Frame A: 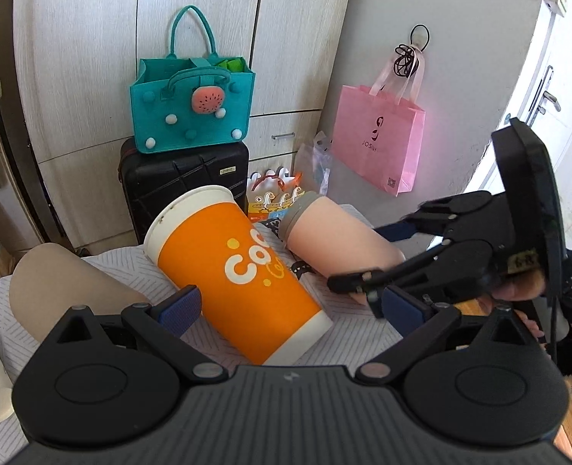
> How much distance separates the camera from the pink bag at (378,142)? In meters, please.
0.776m.
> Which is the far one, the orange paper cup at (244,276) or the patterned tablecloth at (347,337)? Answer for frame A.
The patterned tablecloth.
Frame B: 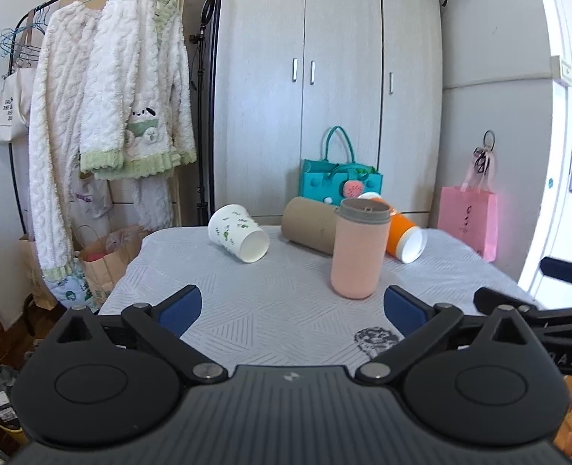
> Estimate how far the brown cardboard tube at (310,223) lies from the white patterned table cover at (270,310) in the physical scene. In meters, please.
0.166m.
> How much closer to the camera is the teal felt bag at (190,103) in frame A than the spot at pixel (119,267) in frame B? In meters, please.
0.344m.
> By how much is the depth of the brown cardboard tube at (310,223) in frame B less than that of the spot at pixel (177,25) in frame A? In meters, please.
0.130m.
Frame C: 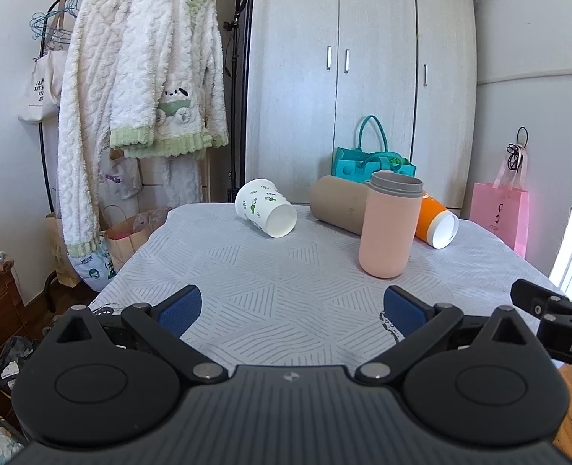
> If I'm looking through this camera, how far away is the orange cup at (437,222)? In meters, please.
0.372m.
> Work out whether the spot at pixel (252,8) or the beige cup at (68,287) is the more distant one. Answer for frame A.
The spot at pixel (252,8).
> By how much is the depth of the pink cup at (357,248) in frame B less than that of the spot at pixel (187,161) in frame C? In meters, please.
0.738m.
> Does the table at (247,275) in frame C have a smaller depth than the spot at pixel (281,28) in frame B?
Yes.
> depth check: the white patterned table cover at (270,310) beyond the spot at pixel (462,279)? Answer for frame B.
No.
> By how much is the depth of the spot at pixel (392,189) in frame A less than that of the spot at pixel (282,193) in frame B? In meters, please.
0.379m.
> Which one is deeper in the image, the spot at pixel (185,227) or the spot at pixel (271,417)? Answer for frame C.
The spot at pixel (185,227).
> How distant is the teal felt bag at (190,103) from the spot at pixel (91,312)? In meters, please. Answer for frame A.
0.605m.
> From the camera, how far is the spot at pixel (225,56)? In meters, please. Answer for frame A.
0.705m.
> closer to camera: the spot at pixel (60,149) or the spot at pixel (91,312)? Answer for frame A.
The spot at pixel (91,312).
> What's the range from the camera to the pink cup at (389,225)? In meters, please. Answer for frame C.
0.283m.
